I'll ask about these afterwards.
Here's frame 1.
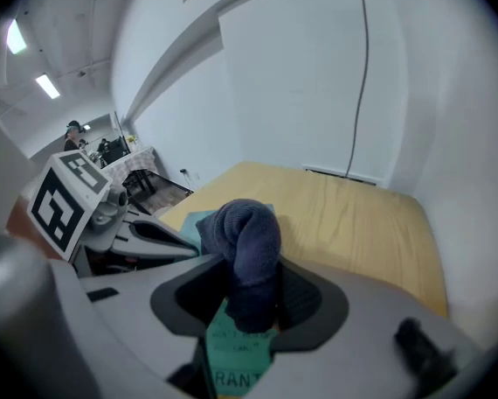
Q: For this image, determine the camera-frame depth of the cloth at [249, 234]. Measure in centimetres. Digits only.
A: 9.2
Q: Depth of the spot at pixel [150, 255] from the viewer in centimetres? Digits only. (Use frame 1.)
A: 11.4
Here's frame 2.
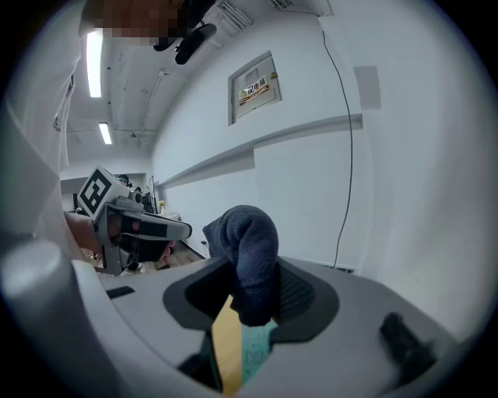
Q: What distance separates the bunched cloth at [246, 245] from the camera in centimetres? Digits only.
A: 8.6
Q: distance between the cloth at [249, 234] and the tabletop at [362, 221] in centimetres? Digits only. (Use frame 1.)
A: 26.4
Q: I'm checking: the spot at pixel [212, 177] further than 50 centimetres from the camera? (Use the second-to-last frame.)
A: yes
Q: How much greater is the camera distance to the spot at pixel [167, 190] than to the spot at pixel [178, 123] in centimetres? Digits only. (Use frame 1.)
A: 104.2
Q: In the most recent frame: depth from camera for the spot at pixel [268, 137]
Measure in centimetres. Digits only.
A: 68.0
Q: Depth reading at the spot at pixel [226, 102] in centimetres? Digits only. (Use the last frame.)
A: 84.7
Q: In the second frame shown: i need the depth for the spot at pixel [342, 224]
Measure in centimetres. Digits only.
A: 49.6
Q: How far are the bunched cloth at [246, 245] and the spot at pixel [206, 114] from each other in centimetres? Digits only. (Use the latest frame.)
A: 142.2
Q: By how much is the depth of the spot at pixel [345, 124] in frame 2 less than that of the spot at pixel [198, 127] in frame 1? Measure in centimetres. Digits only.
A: 52.1
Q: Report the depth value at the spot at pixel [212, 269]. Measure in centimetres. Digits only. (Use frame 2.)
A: 7.5
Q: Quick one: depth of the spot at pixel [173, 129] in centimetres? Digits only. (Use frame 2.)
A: 178.8
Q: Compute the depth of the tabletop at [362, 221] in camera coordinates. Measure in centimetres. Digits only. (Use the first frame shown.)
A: 22.1
